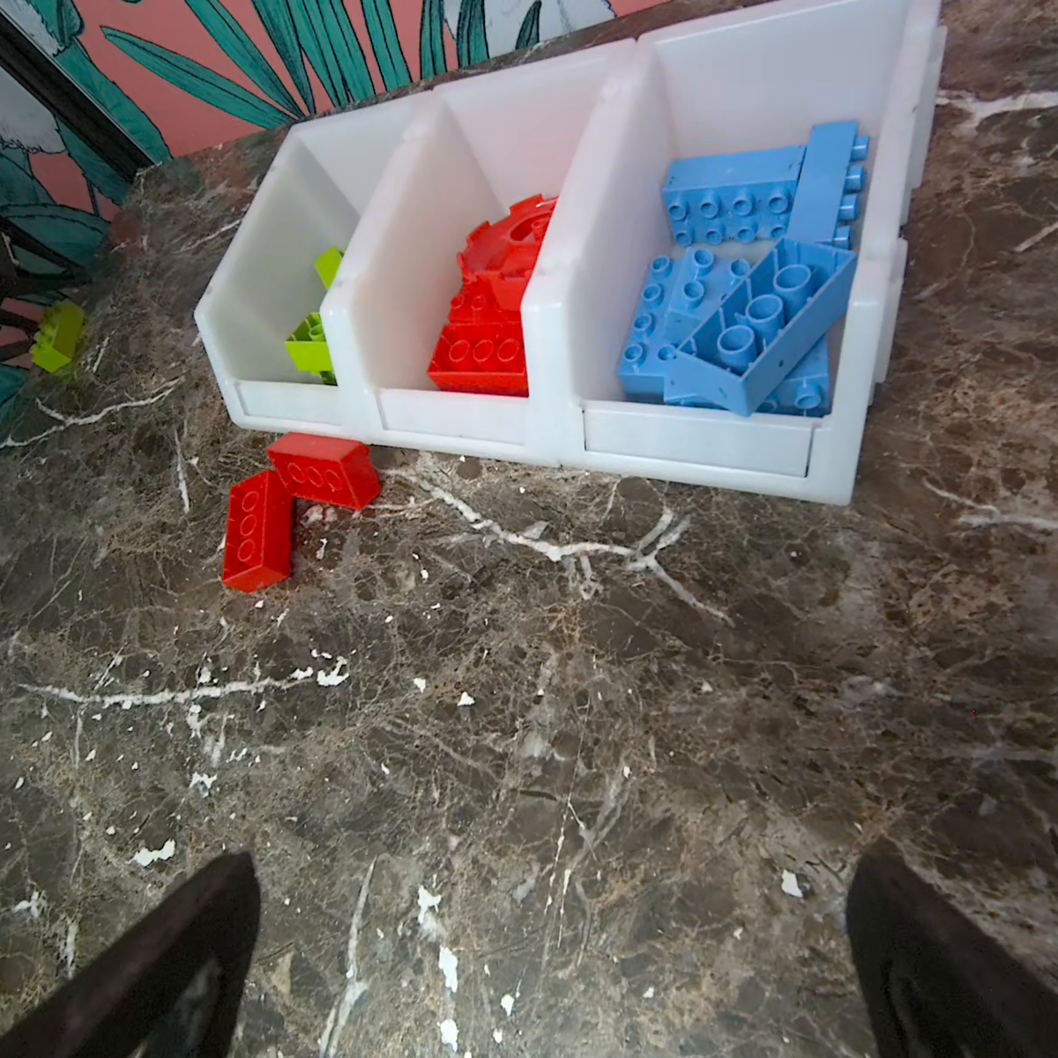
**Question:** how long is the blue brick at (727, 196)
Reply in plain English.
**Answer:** I make the blue brick at (727, 196) about 6.1 cm.

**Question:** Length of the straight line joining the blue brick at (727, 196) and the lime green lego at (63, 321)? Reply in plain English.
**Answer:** About 66.2 cm.

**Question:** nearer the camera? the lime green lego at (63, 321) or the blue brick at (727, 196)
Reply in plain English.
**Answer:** It looks like the blue brick is nearer.

